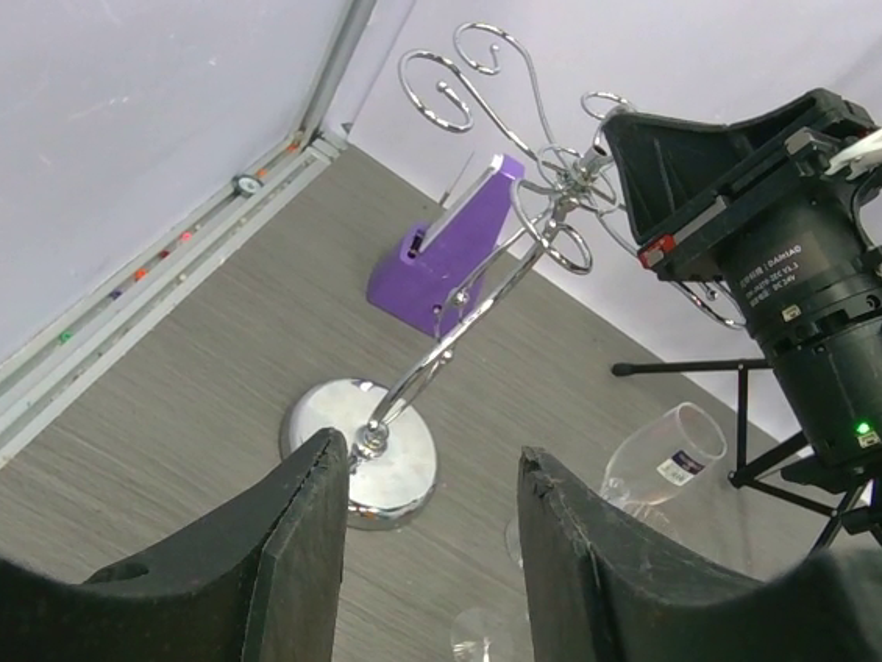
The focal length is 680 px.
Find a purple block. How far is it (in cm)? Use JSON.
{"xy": [445, 249], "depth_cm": 68.2}
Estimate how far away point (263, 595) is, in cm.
7.4
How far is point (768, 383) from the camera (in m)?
0.974
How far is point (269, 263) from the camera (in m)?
0.691
